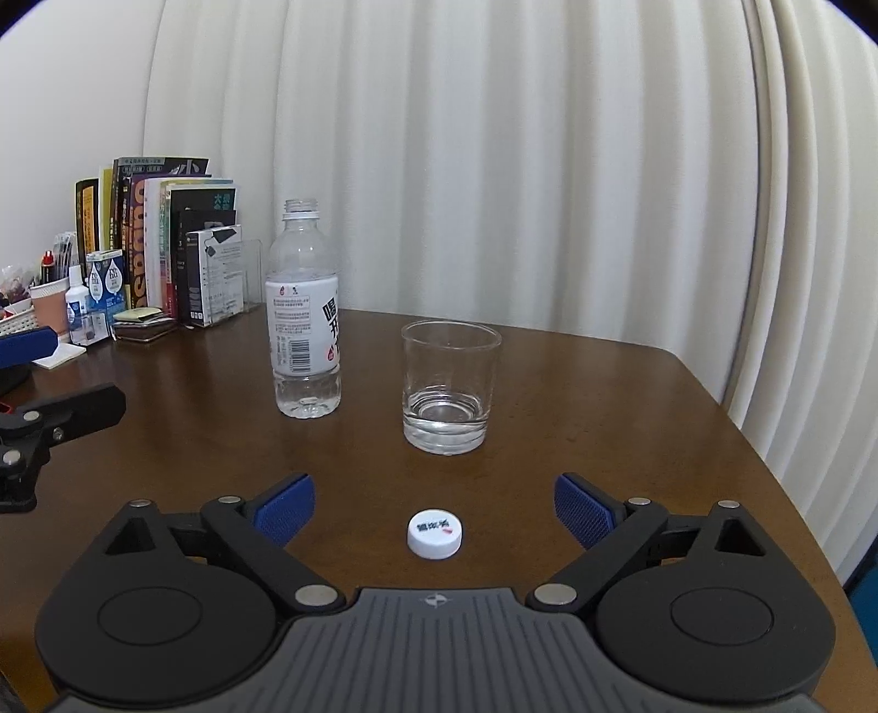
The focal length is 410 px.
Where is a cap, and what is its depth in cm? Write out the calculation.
Location: (435, 533)
Endpoints: (406, 535), (462, 535)
Size in the image = 462 - 406 = 56 px
Actual size ≈ 3.0 cm
Distance from the camera = focal length * actual size / size in the image = 410 * 3.0 / 56 = 22.0 cm
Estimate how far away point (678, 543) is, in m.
0.077
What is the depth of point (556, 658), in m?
0.043
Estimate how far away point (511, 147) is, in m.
0.579
